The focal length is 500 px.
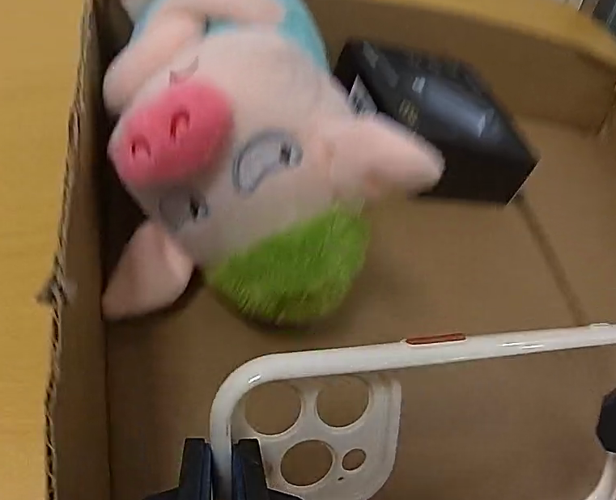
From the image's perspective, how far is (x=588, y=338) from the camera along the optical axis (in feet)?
0.427

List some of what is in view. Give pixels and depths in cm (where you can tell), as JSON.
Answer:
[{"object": "phone case", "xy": [435, 436], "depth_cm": 19.2}, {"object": "cardboard box", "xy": [74, 281]}]

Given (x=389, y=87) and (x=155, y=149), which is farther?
(x=389, y=87)

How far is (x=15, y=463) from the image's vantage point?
0.489 feet

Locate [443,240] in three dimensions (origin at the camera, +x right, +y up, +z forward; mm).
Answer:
(74, 6, 264)

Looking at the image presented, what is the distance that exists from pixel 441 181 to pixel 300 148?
0.453 ft

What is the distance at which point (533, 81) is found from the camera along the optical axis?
14.26 inches

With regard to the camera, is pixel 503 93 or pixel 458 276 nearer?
pixel 458 276

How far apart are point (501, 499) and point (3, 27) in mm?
481

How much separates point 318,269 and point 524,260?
16.2 cm

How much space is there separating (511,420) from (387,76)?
191 millimetres

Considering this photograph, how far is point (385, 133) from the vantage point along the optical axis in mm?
148

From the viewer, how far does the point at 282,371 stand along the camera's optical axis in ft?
0.363

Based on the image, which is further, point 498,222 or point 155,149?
point 498,222

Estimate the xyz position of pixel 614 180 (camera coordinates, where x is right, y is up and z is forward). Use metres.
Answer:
(0.271, 0.069, 0.376)

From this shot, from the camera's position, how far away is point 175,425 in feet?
0.552

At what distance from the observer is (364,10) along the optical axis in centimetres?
29.0

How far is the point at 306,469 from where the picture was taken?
15.5 cm
